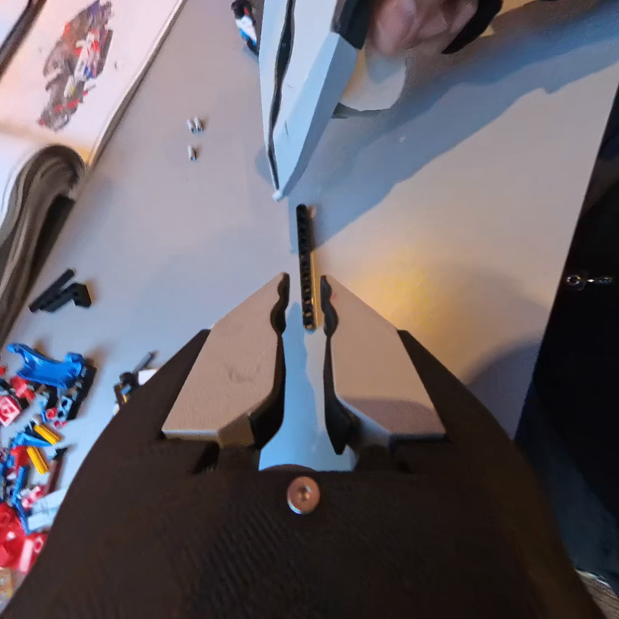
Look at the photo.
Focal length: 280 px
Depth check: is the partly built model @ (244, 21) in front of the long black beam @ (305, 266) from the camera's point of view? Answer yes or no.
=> no
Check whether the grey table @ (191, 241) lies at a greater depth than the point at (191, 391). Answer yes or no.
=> yes
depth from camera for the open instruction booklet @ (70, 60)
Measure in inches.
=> 11.1 inches
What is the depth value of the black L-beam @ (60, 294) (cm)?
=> 22.0 centimetres
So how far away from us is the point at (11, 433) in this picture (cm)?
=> 21.6 centimetres
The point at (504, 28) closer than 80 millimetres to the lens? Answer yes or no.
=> no
